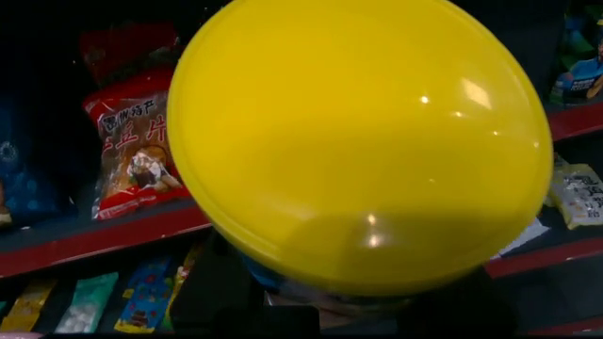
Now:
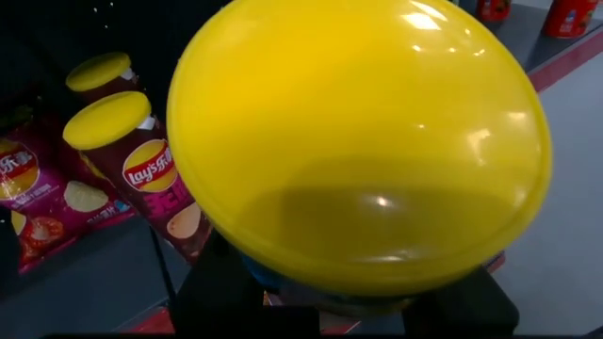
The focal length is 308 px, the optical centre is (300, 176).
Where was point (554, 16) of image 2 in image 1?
out of view
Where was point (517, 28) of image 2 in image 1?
out of view
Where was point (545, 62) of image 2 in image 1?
out of view
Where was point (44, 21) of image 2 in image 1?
out of view
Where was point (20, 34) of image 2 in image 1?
out of view
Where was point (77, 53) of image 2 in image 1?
out of view
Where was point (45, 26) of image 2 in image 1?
out of view
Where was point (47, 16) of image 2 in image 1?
out of view
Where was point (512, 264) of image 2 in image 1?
out of view
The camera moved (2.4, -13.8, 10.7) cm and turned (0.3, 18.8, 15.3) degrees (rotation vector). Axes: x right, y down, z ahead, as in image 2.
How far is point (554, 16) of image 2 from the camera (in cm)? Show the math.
Same point in image 1: out of view, so can't triangulate
Estimated depth ≈ 55.7 cm
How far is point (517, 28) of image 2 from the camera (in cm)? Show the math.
Same point in image 1: out of view, so can't triangulate
Estimated depth ≈ 59.3 cm
